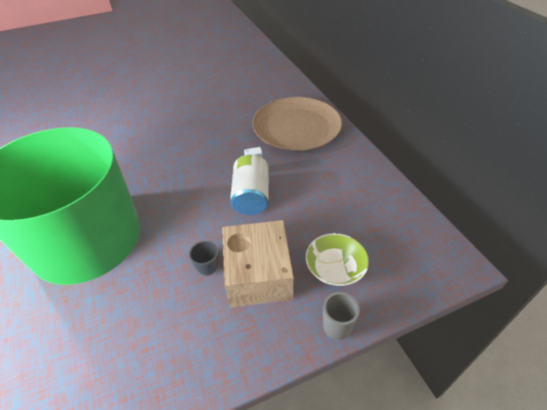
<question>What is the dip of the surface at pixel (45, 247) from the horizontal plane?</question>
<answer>about 88 degrees</answer>
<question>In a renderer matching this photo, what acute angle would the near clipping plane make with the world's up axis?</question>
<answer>about 47 degrees</answer>
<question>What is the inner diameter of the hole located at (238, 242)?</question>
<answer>about 0.04 m</answer>
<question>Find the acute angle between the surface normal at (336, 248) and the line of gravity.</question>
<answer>about 50 degrees</answer>
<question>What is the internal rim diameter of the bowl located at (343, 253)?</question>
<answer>about 0.10 m</answer>
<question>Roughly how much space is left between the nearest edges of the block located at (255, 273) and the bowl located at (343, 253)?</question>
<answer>about 0.03 m</answer>
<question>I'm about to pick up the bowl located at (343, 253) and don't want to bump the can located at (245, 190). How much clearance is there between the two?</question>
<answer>about 0.13 m</answer>
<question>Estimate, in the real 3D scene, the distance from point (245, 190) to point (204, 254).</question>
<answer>about 0.14 m</answer>
